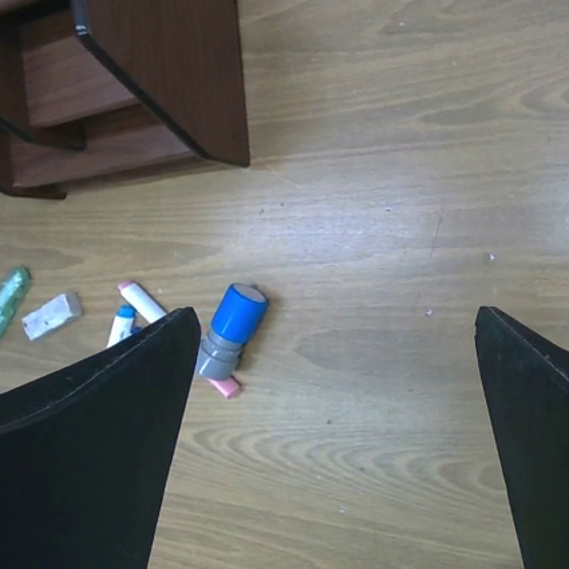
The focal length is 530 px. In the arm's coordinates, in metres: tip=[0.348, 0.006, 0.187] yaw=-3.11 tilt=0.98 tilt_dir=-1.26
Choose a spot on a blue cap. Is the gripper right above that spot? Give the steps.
Blue cap: at (242, 307)
Spot straight below the gripper: (458, 297)
Offset right in the image ≈ -0.133 m
Offset up in the image ≈ -0.005 m
Image right, in the arm's axes = (cos(yaw), sin(yaw)) = (cos(-3.11), sin(-3.11)) = (-1.000, -0.032)
Image up, in the arm's axes = (-sin(yaw), cos(yaw)) = (0.032, -1.000)
Move = offset right × image right + offset up × image up = -0.133 × (-1.000, -0.032) + (-0.005) × (0.032, -1.000) = (0.133, 0.009) m
Goal = tip + move = (0.348, 0.006) + (0.133, 0.009) = (0.481, 0.015) m
Length of the move = √(0.133² + 0.009²) = 0.133 m
Lined up (within 0.02 m)? 0.133 ≥ 0.02, so no
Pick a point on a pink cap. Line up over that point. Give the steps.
Pink cap: at (228, 387)
Spot straight below the gripper: (458, 297)
Offset right in the image ≈ -0.157 m
Offset up in the image ≈ -0.061 m
Image right, in the arm's axes = (cos(yaw), sin(yaw)) = (cos(-3.11), sin(-3.11)) = (-1.000, -0.032)
Image up, in the arm's axes = (-sin(yaw), cos(yaw)) = (0.032, -1.000)
Move = offset right × image right + offset up × image up = -0.157 × (-1.000, -0.032) + (-0.061) × (0.032, -1.000) = (0.155, 0.066) m
Goal = tip + move = (0.348, 0.006) + (0.155, 0.066) = (0.503, 0.072) m
Length of the move = √(0.155² + 0.066²) = 0.168 m
Lined up to begin with (within 0.02 m)? 0.168 ≥ 0.02, so no
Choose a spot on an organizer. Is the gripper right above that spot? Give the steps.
Organizer: at (89, 39)
Spot straight below the gripper: (458, 297)
Offset right in the image ≈ -0.144 m
Offset up in the image ≈ 0.127 m
Image right, in the arm's axes = (cos(yaw), sin(yaw)) = (cos(-3.11), sin(-3.11)) = (-1.000, -0.032)
Image up, in the arm's axes = (-sin(yaw), cos(yaw)) = (0.032, -1.000)
Move = offset right × image right + offset up × image up = -0.144 × (-1.000, -0.032) + 0.127 × (0.032, -1.000) = (0.148, -0.122) m
Goal = tip + move = (0.348, 0.006) + (0.148, -0.122) = (0.496, -0.116) m
Length of the move = √(0.148² + (-0.122)²) = 0.192 m
Lined up (within 0.02 m)? 0.192 ≥ 0.02, so no
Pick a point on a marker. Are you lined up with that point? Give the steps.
Marker: at (125, 320)
Spot straight below the gripper: (458, 297)
Offset right in the image ≈ -0.250 m
Offset up in the image ≈ -0.017 m
Image right, in the arm's axes = (cos(yaw), sin(yaw)) = (cos(-3.11), sin(-3.11)) = (-1.000, -0.032)
Image up, in the arm's axes = (-sin(yaw), cos(yaw)) = (0.032, -1.000)
Move = offset right × image right + offset up × image up = -0.250 × (-1.000, -0.032) + (-0.017) × (0.032, -1.000) = (0.249, 0.025) m
Goal = tip + move = (0.348, 0.006) + (0.249, 0.025) = (0.597, 0.031) m
Length of the move = √(0.249² + 0.025²) = 0.250 m
Lined up (within 0.02 m)? 0.250 ≥ 0.02, so no
